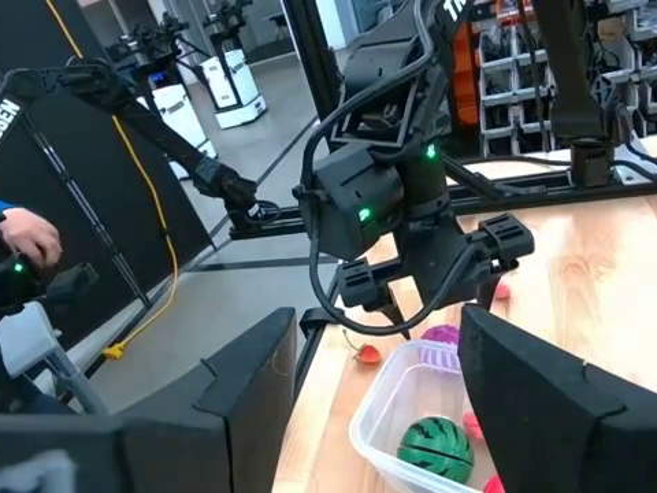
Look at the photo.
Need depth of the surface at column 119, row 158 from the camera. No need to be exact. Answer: About 228 centimetres.
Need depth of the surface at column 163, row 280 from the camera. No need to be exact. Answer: About 254 centimetres.
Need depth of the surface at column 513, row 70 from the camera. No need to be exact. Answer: About 203 centimetres.
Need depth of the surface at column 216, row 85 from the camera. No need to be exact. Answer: About 462 centimetres.
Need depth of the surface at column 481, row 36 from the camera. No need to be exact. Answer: About 208 centimetres.
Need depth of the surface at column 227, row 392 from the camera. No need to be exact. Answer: About 6 centimetres.
